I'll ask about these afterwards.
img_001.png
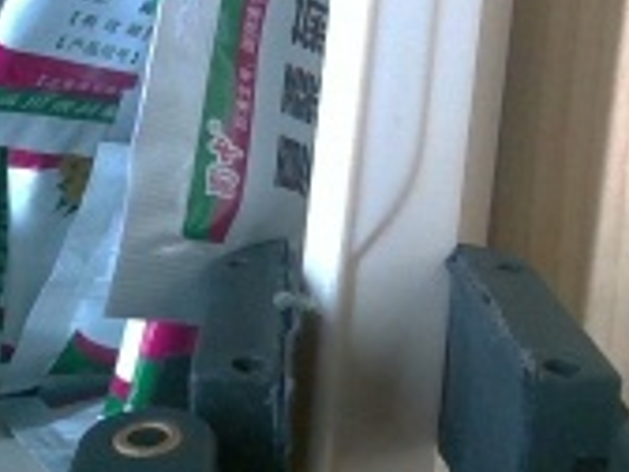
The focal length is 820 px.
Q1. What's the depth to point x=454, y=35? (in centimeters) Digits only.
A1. 9.9

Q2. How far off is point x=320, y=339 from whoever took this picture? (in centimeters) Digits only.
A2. 9.5

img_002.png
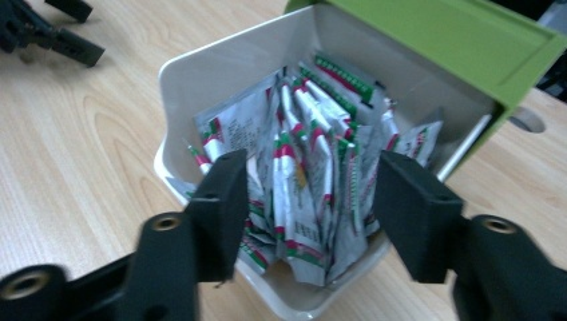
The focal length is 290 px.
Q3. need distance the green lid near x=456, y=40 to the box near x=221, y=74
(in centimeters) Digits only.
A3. 14.6

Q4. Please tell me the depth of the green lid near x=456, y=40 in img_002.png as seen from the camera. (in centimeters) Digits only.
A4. 17.7

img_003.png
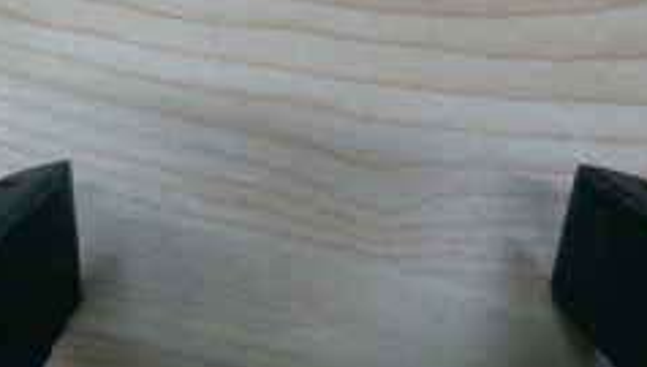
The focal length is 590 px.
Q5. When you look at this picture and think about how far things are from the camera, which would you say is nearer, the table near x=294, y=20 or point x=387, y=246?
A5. point x=387, y=246

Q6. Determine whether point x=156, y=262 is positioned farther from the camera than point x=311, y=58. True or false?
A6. False

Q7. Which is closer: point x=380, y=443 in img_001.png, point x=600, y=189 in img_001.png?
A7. point x=380, y=443 in img_001.png

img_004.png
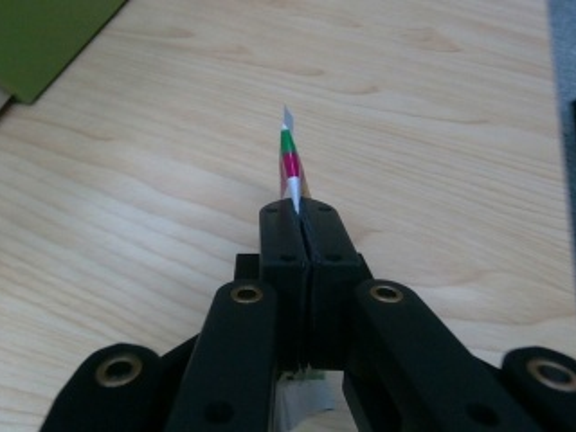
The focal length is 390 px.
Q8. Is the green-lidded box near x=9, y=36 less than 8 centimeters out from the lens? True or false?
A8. False

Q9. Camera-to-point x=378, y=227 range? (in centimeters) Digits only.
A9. 18.5

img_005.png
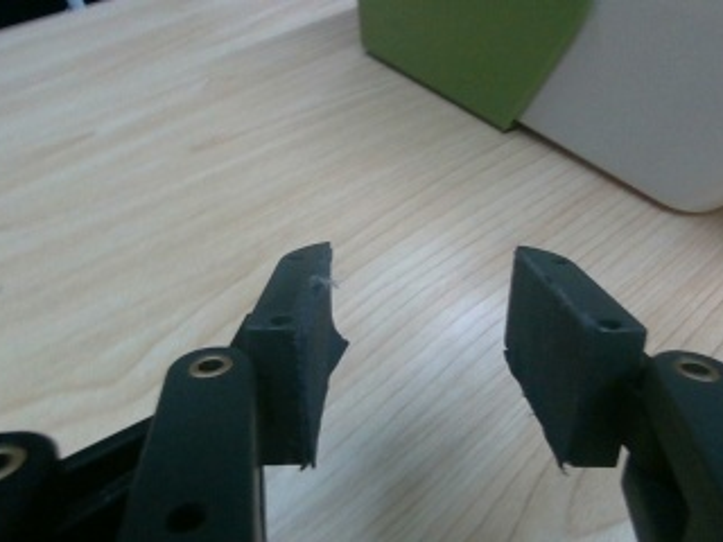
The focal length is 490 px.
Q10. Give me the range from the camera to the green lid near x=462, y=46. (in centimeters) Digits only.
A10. 22.4

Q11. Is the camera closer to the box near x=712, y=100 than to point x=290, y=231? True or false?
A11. True

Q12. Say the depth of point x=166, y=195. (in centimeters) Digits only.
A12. 22.5

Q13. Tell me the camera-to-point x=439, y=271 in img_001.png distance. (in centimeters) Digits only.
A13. 9.8

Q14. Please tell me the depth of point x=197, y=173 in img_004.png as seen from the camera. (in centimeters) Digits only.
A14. 18.5

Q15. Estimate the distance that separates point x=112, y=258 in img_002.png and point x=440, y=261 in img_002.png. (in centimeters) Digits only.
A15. 19.8

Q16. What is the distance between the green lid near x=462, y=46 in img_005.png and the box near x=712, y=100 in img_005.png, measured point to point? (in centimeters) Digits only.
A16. 11.0

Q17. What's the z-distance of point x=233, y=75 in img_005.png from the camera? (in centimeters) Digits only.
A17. 29.4

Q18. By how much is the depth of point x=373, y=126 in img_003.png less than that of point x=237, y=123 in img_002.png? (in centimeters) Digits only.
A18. 9.3

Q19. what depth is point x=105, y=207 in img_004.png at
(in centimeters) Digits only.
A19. 16.8

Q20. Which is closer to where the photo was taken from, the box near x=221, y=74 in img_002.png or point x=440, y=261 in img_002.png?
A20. point x=440, y=261 in img_002.png

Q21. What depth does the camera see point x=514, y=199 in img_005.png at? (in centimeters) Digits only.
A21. 20.2

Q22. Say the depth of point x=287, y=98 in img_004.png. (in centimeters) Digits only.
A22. 22.0

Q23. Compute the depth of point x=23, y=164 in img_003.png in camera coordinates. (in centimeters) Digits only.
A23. 10.7

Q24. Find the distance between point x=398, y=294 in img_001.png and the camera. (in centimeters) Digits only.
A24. 9.7

